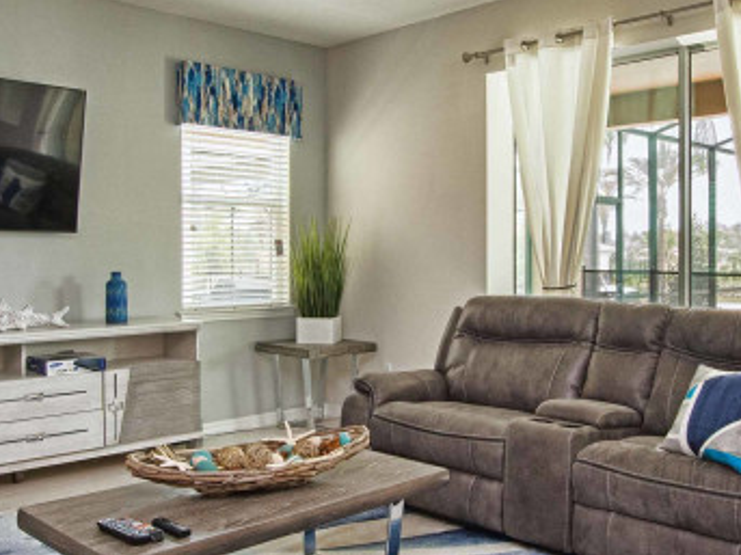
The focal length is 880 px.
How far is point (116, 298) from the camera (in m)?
4.992
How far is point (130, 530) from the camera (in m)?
2.268
